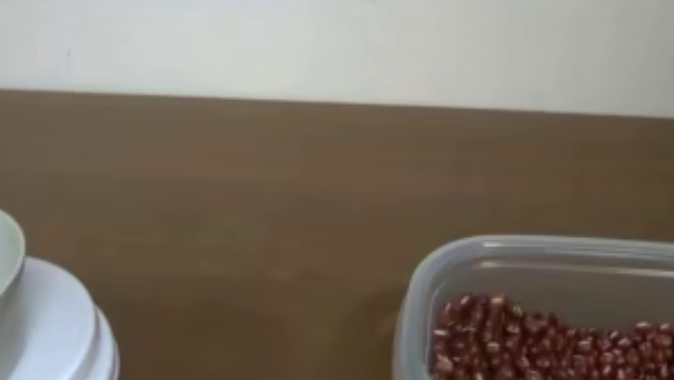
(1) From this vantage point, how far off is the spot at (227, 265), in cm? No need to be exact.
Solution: 43 cm
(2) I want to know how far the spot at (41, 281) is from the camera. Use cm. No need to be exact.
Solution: 35 cm
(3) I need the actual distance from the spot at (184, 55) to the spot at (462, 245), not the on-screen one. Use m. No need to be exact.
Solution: 0.40 m
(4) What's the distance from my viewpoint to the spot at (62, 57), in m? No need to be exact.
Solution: 0.66 m
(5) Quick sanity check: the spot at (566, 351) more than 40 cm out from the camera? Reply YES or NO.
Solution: NO
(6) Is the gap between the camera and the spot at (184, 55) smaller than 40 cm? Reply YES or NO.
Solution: NO
